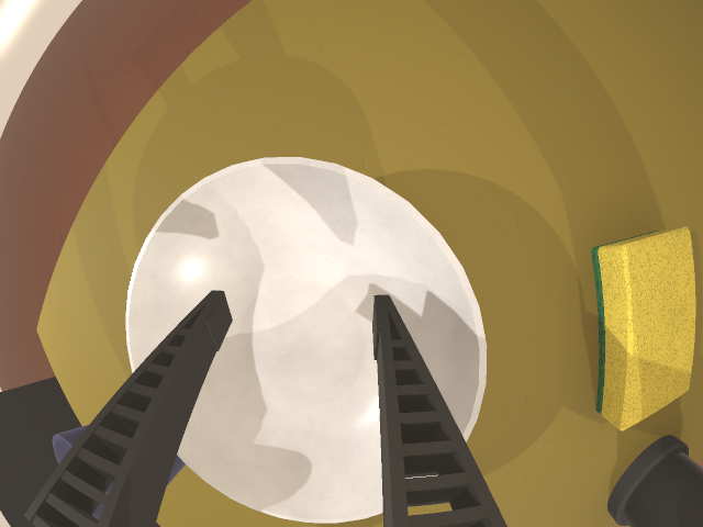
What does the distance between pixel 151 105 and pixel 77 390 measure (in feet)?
1.007

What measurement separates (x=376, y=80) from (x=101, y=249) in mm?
256

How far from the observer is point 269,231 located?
150mm

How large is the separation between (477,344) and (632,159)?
177 mm

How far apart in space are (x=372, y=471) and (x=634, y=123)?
28.2 centimetres

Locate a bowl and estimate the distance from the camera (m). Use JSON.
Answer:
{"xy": [302, 328], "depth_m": 0.160}

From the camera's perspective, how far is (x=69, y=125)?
1163mm

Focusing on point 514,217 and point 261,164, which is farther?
point 514,217

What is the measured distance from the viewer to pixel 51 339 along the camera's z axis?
0.716 ft

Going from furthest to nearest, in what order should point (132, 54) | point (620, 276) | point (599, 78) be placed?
point (132, 54)
point (599, 78)
point (620, 276)

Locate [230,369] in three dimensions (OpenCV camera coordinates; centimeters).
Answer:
(-7.5, 6.5, 16.5)

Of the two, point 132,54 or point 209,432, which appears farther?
point 132,54

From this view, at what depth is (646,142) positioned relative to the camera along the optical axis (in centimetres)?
12.5

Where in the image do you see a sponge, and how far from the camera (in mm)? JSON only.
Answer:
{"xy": [644, 323], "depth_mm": 101}

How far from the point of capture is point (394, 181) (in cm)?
15.6

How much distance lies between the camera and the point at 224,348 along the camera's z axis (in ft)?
0.544

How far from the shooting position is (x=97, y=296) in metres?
0.196

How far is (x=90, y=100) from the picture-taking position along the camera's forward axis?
1.124 meters

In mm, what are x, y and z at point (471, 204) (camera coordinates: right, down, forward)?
(65, -32, 149)
